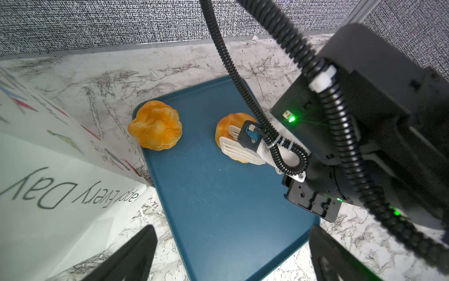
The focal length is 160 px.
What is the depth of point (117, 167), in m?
0.174
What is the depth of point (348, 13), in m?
0.540
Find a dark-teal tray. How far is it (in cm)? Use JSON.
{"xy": [219, 206], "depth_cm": 29.9}
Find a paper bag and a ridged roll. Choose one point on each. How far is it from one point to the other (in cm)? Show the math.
Paper bag: at (48, 170), depth: about 9.0 cm
Ridged roll: at (155, 129), depth: about 27.4 cm
Gap in the image plane: about 4.7 cm
Depth gap = 27.4 - 9.0 = 18.4 cm
Straight-line distance = sqrt(gap in the image plane^2 + depth gap^2) = sqrt(4.7^2 + 18.4^2) = 19.0 cm
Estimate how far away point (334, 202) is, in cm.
19.1
